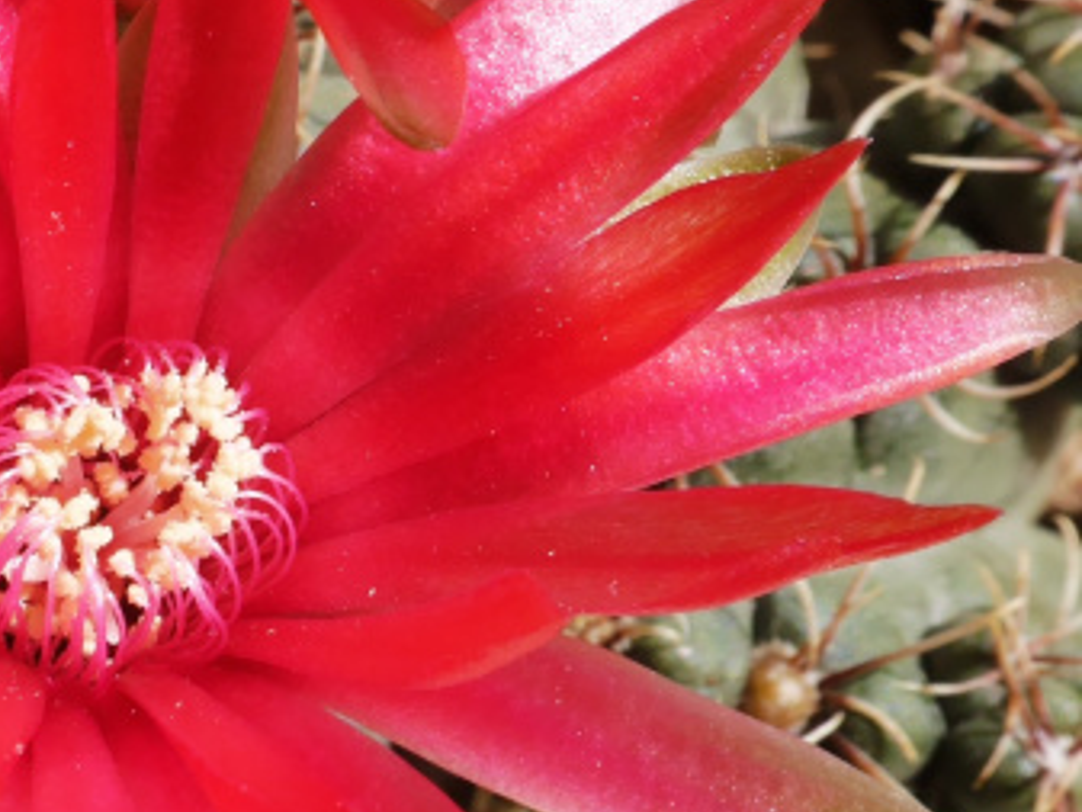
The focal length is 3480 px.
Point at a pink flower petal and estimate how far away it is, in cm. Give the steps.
Pixel: (621, 550)
Opposite edges: (261, 595), (987, 518)
Size in pixels = sqrt((987 - 261)^2 + (595 - 518)^2) = 730 px
Physical size: about 2.3 cm
Distance = focal length * physical size / size in pixels = 3480 * 2.3 / 730 = 11.0 cm
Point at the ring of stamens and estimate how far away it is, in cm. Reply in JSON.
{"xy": [113, 511], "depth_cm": 12.0}
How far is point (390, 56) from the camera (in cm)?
11.1
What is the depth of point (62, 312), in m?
0.118
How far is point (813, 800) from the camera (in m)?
0.110
